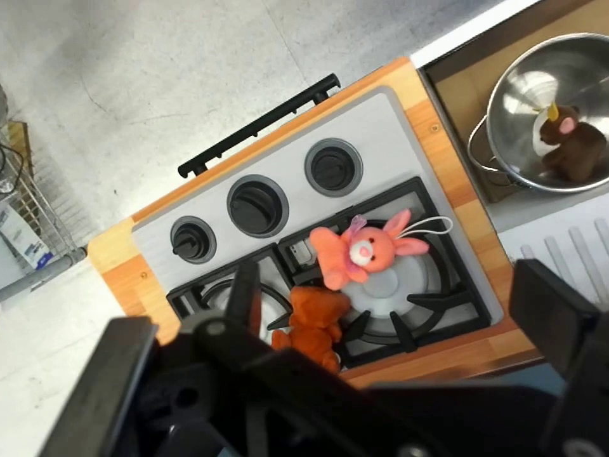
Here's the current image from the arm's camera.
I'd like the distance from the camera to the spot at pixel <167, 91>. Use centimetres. 107.3 centimetres
